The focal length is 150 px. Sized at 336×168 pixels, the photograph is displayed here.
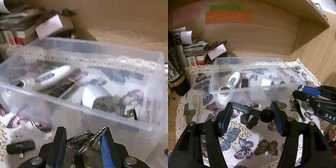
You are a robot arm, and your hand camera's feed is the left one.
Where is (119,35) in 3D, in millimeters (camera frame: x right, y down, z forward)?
(91, -124, 372)

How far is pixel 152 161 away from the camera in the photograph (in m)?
0.165

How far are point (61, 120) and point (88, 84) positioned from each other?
0.124 metres

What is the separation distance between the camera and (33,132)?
0.212 meters

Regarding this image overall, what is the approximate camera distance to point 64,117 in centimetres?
17.6

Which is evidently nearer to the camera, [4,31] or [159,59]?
[159,59]

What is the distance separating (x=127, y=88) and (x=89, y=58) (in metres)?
0.116

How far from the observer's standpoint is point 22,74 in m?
0.287

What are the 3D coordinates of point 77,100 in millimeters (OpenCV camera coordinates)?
(-11, 29, 259)

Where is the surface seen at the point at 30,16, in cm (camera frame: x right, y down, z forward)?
(-12.3, -16.0, 31.8)

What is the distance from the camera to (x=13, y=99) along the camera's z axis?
204mm

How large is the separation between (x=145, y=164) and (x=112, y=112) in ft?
0.535

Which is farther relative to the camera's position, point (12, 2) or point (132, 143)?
point (12, 2)

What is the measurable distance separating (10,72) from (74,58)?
0.148 meters

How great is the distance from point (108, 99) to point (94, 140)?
0.103 m

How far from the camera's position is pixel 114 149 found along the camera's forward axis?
86 millimetres

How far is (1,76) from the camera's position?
9.25 inches

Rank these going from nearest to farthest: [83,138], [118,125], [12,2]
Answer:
[83,138], [118,125], [12,2]

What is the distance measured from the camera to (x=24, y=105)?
20.1cm

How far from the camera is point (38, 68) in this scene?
33.5cm

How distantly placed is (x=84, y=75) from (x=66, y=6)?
0.653 ft

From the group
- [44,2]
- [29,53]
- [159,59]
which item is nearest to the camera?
[159,59]
